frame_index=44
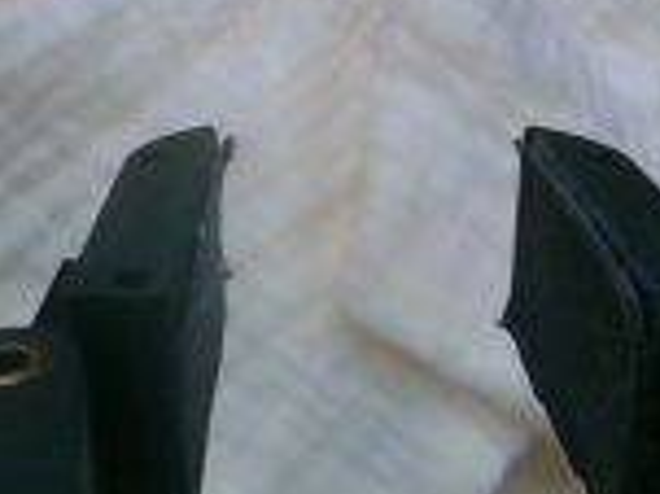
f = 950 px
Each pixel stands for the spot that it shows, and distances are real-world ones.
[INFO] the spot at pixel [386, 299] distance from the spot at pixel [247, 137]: 5.0 centimeters
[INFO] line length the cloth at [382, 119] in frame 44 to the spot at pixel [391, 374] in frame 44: 4.9 centimeters
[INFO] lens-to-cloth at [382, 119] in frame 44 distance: 18.5 centimeters
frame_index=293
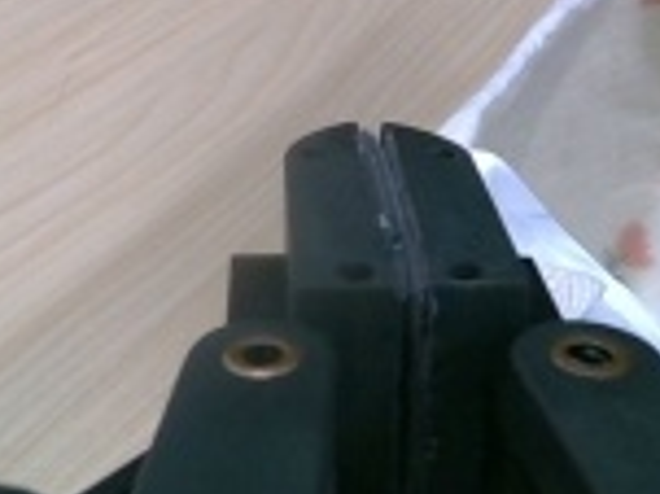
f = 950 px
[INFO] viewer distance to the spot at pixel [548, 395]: 6.8 centimeters
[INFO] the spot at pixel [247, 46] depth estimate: 46.7 centimeters
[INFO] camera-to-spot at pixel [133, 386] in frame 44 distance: 7.5 centimeters
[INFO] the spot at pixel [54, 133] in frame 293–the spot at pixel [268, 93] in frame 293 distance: 10.3 centimeters
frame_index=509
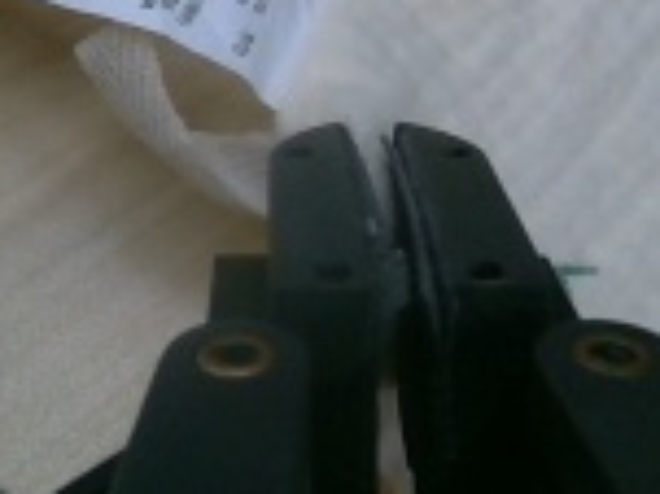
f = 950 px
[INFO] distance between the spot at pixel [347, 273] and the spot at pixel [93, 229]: 5.4 centimeters
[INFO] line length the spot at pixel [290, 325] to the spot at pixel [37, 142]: 6.4 centimeters
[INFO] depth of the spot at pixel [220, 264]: 9.2 centimeters
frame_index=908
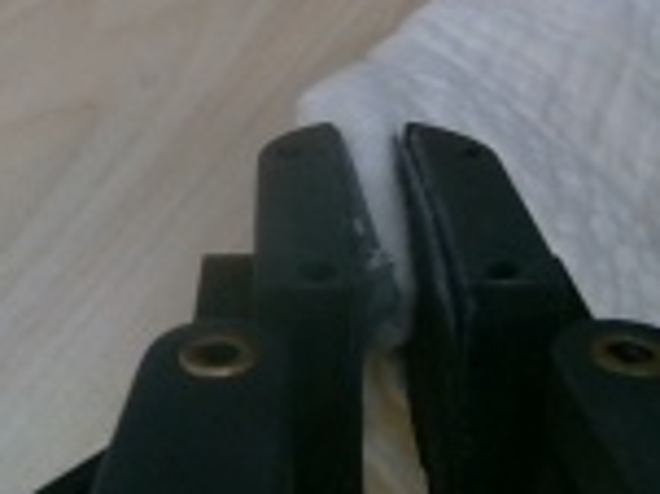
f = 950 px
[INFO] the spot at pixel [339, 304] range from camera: 7.9 centimeters
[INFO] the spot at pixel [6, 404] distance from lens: 16.1 centimeters
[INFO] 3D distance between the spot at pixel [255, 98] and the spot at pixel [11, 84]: 5.3 centimeters
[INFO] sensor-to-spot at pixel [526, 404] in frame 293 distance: 6.9 centimeters
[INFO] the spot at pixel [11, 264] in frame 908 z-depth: 17.4 centimeters
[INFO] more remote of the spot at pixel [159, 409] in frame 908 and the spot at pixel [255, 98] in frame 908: The spot at pixel [255, 98] in frame 908
